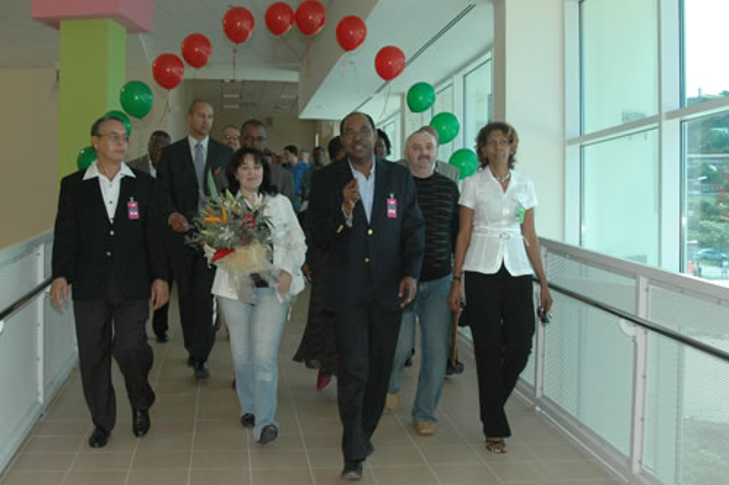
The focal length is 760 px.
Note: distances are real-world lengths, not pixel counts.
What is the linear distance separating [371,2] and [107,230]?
15.6ft

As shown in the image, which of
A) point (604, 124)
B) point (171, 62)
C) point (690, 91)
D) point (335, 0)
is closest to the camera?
point (690, 91)

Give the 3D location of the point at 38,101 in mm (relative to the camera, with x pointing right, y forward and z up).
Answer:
(-7116, 16337, 3080)

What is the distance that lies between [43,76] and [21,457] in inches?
571

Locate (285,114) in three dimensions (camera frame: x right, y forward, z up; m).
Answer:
(-2.84, 27.21, 4.60)

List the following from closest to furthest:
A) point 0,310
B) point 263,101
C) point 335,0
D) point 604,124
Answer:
point 0,310
point 604,124
point 335,0
point 263,101

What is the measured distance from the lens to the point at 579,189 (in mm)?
7306

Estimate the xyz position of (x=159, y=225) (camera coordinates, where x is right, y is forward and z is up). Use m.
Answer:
(-1.11, 4.10, 0.09)

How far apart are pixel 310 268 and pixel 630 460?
240 cm

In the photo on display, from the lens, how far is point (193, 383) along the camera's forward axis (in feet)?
17.5

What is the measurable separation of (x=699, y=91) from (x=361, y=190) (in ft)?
10.6

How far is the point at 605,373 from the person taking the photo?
3964 mm

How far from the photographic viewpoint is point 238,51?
45.4 ft

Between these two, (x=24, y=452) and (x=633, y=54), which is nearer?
(x=24, y=452)

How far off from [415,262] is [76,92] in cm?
693

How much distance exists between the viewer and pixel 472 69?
11.2m

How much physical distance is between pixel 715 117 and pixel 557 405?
241 cm

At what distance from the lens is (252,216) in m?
3.86

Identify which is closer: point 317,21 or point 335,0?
point 317,21

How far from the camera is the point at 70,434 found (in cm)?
419

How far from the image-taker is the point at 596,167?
7.14m

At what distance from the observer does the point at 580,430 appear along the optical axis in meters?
4.22
